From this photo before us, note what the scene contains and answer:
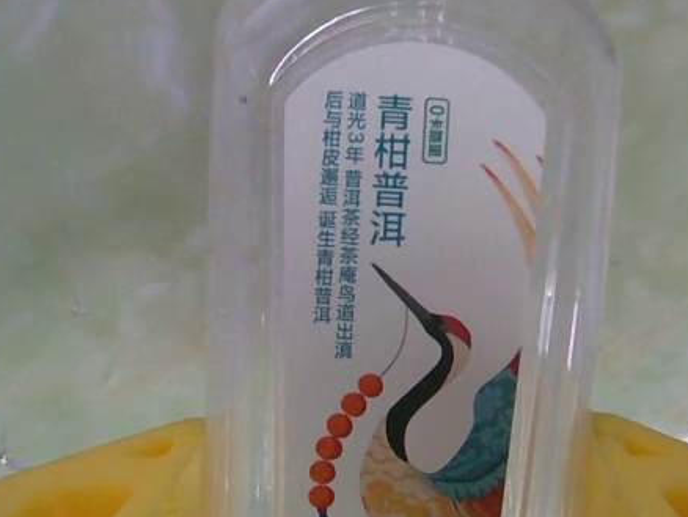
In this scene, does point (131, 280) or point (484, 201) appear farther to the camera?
point (131, 280)

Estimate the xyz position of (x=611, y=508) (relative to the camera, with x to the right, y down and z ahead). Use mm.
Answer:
(30, 28, 68)

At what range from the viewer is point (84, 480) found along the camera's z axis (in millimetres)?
75

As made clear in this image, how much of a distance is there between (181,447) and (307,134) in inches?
1.68

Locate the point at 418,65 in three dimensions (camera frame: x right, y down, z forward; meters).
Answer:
(0.009, -0.023, 0.071)

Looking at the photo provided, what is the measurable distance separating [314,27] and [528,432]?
5.7 centimetres

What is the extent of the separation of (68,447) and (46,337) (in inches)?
1.26

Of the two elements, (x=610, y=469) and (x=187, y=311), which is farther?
(x=187, y=311)

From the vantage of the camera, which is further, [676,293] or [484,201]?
[676,293]

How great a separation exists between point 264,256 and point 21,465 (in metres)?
0.147

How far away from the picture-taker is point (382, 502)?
77mm

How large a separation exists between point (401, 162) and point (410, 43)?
14 millimetres

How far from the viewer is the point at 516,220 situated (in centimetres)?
7.3

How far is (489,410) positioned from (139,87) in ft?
0.509

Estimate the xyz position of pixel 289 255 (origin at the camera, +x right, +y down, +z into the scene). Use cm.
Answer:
(-0.6, 0.0, 7.4)

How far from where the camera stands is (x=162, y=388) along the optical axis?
187 mm

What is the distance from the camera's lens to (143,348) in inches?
7.36

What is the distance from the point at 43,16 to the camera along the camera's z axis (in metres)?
0.186

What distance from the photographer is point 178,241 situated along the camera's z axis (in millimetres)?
189

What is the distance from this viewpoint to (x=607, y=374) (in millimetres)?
202

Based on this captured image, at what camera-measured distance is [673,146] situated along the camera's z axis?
20.6 centimetres
